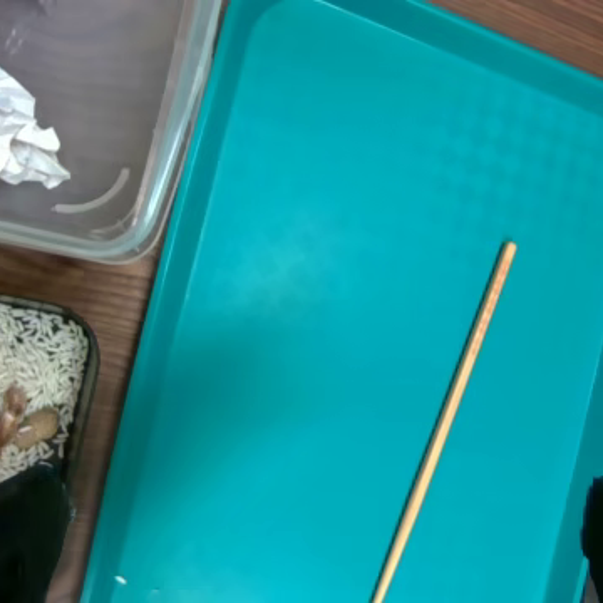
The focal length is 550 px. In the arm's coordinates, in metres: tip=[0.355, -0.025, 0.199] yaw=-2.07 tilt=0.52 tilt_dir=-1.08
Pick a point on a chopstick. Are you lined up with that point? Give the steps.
Chopstick: at (476, 337)
Where the gripper would land: (210, 354)
Gap right in the image ≈ 0.160 m
Gap up in the image ≈ 0.006 m
Image right, in the arm's axes = (cos(yaw), sin(yaw)) = (cos(-2.07), sin(-2.07)) = (-0.479, -0.878)
Image up, in the arm's axes = (-sin(yaw), cos(yaw)) = (0.878, -0.479)
Move = gap right × image right + gap up × image up = 0.160 × (-0.479, -0.878) + 0.006 × (0.878, -0.479) = (-0.071, -0.143) m
Target = tip + move = (0.355, -0.025) + (-0.071, -0.143) = (0.284, -0.168) m
Length of the move = √((-0.071)² + (-0.143)²) = 0.160 m
Lined up (within 0.02 m)? 0.160 ≥ 0.02, so no
